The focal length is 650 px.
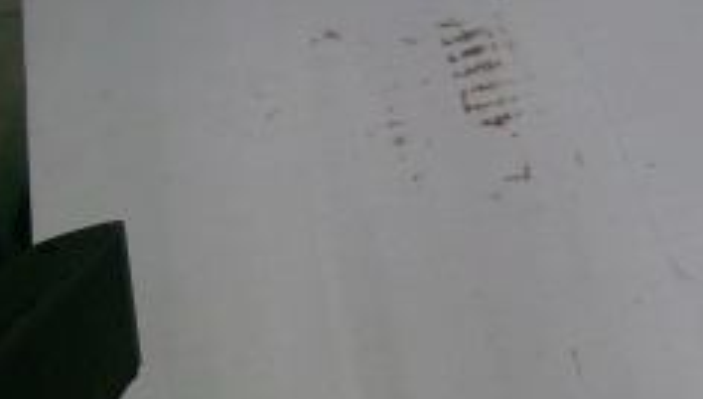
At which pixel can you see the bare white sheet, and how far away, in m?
(347, 373), 0.293 m

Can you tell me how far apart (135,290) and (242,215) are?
0.060 m

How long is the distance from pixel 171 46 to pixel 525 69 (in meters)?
0.195

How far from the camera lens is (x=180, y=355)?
0.293 meters

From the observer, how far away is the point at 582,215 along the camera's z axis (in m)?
0.326

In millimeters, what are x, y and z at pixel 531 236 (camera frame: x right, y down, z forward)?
(90, 19, 321)

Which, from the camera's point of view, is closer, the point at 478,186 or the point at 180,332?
the point at 180,332

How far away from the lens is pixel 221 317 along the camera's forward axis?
0.301 metres

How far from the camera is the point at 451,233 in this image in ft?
1.050

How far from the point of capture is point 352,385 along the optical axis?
0.291 meters

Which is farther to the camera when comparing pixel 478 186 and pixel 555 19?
pixel 555 19

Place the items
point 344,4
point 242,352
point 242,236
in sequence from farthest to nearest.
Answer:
1. point 344,4
2. point 242,236
3. point 242,352

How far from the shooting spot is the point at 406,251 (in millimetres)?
316

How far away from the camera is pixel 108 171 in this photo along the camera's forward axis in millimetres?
327

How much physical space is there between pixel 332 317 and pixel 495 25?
192 millimetres

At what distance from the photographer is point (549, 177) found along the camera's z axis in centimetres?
33.4

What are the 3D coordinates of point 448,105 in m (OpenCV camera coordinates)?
(0.052, -0.050, 0.348)

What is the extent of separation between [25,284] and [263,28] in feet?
1.002
